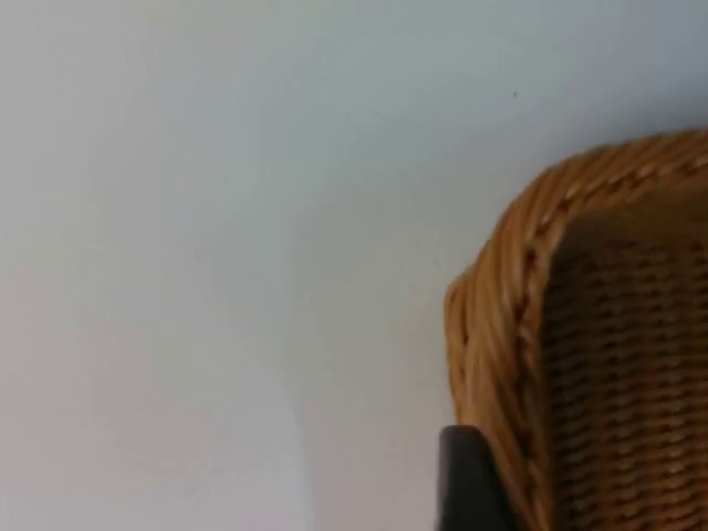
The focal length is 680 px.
Quick check: how far is the point at [70, 101] from the point at [187, 185] (centimeters)? A rough figure will do.
Answer:
4
What depth would a depth sensor at the camera report for the point at [82, 227] (centimeters)? A rough figure will do.
Answer:
19
please estimate depth for the point at [187, 185]
Give it in centimeters. A rough figure will do.
Answer:
20
What depth does the camera see the point at [50, 375] at (centimeters)? A rough figure will do.
Answer:
19
Would you say the point at [70, 101] or the point at [365, 441] is farther from the camera?
Answer:
point at [365, 441]
camera to the point at [375, 117] distance pls
Give it in centimeters. A rough figure will do.
Answer:
21
I need the actual distance from the point at [615, 93] to the point at [82, 227], not the on-screen one. Give it in centimeters. A rough figure will do.
Answer:
17
